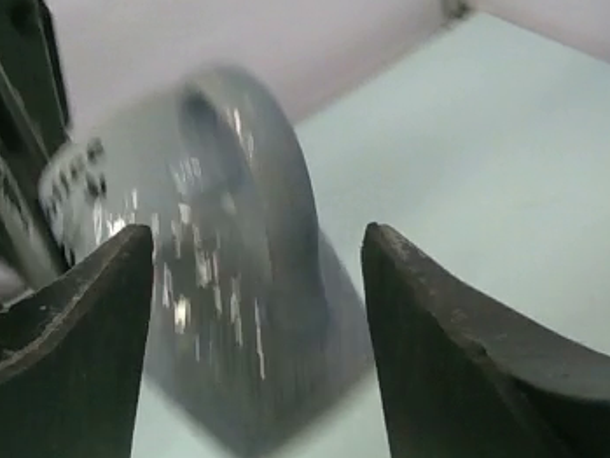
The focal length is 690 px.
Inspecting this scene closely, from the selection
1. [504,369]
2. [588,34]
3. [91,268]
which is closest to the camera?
[504,369]

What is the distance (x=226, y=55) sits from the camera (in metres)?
0.808

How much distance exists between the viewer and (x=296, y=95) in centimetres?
90.0

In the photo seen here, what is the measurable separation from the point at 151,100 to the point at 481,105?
653 millimetres

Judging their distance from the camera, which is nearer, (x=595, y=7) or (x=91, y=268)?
(x=91, y=268)

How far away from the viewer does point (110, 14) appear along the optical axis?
706mm

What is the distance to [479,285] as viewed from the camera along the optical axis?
0.619 meters

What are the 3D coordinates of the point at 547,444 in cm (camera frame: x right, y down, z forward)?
(2.0, 1.7, 5.9)

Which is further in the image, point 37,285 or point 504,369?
point 37,285

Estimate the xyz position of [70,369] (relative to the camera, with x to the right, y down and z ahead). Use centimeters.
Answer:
(-3.0, 1.8, 8.8)

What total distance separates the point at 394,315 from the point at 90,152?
0.092m

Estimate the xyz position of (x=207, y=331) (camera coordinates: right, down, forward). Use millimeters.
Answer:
(-23, 24, 162)

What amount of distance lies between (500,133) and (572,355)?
68.6cm

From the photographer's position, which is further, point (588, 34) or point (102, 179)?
point (588, 34)

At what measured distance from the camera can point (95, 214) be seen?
0.169 meters

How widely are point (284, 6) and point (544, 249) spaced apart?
418 millimetres

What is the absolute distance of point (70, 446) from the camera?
0.291ft

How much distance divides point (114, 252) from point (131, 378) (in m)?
0.023

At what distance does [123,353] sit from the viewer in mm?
119

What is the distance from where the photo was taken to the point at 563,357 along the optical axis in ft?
0.265

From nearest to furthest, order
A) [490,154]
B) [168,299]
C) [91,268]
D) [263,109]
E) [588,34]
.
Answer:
[91,268] → [263,109] → [168,299] → [490,154] → [588,34]

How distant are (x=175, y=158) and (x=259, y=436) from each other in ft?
0.228

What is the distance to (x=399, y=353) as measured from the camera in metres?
0.118
